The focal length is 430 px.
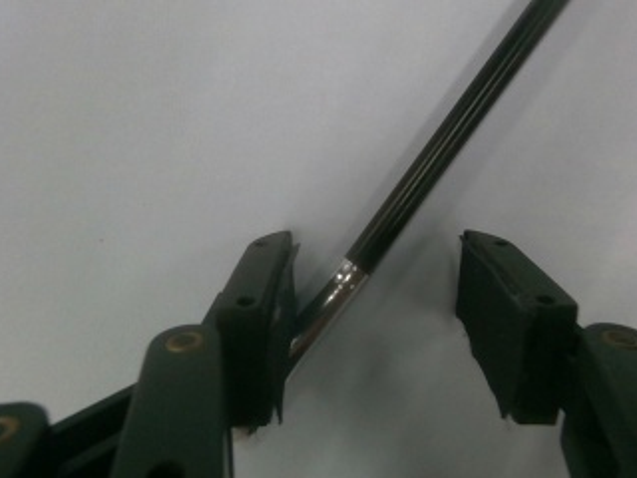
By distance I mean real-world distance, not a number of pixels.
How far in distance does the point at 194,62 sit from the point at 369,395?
9.4 centimetres

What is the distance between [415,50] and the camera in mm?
105

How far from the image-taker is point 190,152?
4.28 inches

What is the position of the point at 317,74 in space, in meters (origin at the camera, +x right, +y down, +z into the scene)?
(0.000, -0.041, 0.107)

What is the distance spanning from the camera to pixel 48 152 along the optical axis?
0.110 meters

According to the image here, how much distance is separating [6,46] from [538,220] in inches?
5.46

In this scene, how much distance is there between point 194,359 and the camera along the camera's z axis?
0.202 feet

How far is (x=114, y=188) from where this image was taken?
0.110m

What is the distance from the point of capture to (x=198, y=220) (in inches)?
4.31

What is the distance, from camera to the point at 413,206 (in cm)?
10.4

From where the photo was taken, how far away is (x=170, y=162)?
10.9 cm

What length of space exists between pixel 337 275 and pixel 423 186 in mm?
30

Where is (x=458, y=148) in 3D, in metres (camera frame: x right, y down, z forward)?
(0.034, -0.022, 0.104)

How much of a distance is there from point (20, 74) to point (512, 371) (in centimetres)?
12.9
